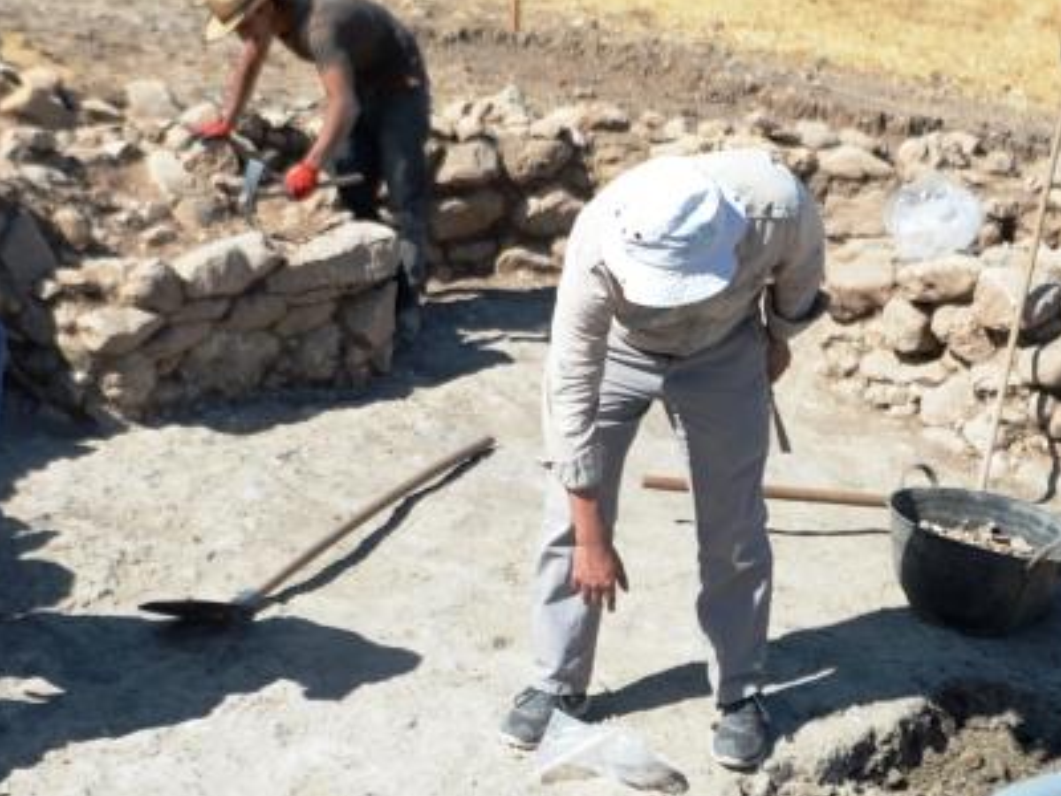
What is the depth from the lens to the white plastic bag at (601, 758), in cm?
397.8
